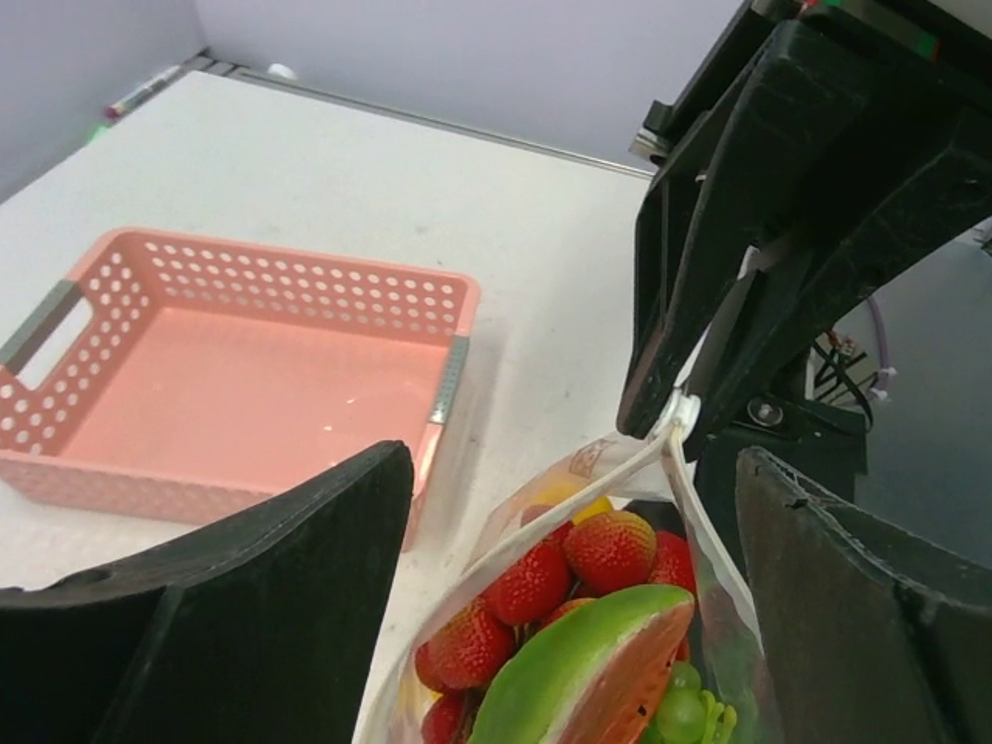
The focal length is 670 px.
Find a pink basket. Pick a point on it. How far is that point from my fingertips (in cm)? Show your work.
Where the fingertips would meet: pixel (571, 457), depth ~ 14.9 cm
Pink basket: pixel (262, 357), depth ~ 55.7 cm
Ahead = object depth - fingertip depth = 55.7 - 14.9 = 40.8 cm
Right of the fingertips ~ -27.2 cm
Down from the fingertips ~ -3.6 cm
Distance = sqrt(ahead**2 + right**2 + down**2) = sqrt(40.8**2 + (-27.2)**2 + (-3.6)**2) = 49.2 cm
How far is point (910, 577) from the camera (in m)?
0.08
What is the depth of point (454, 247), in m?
0.67
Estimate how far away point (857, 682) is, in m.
0.08
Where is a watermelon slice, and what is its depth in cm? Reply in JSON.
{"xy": [577, 688], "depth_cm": 21.1}
